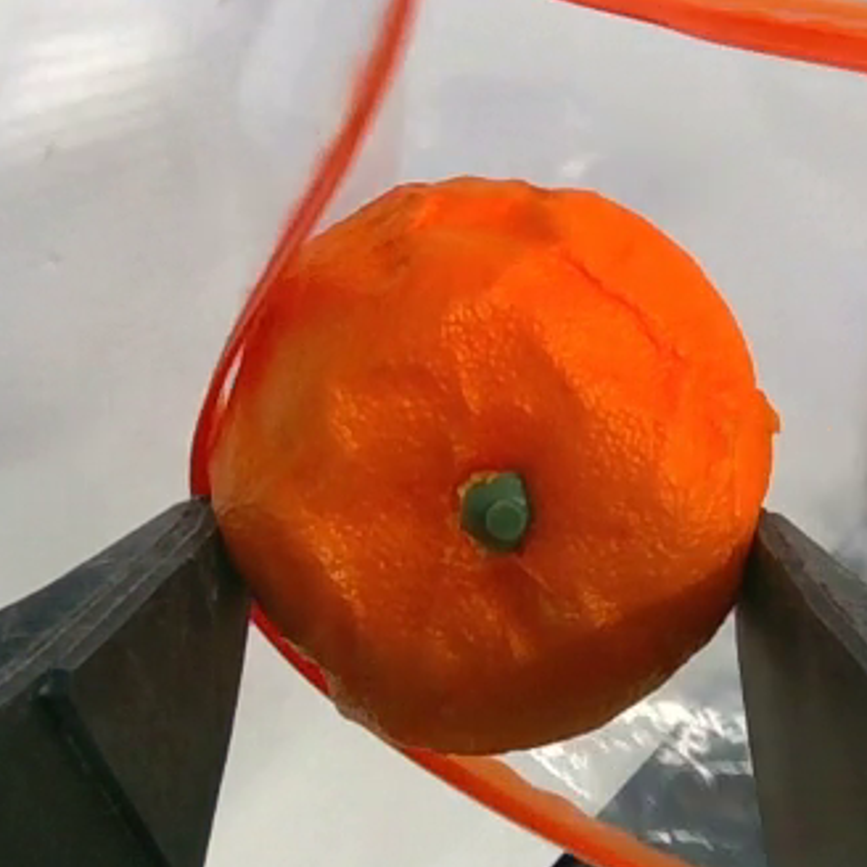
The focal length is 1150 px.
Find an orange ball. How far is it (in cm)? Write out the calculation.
Pixel: (490, 466)
Edge pixels: (320, 236), (669, 674)
Size in the image = √((669 − 320)² + (674 − 236)²) = 560 px
Physical size ≈ 6.4 cm
Distance = focal length × physical size ÷ size in the image = 1150 × 6.4 ÷ 560 = 13.1 cm
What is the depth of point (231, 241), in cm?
31.2
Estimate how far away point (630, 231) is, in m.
0.133
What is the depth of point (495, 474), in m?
0.122
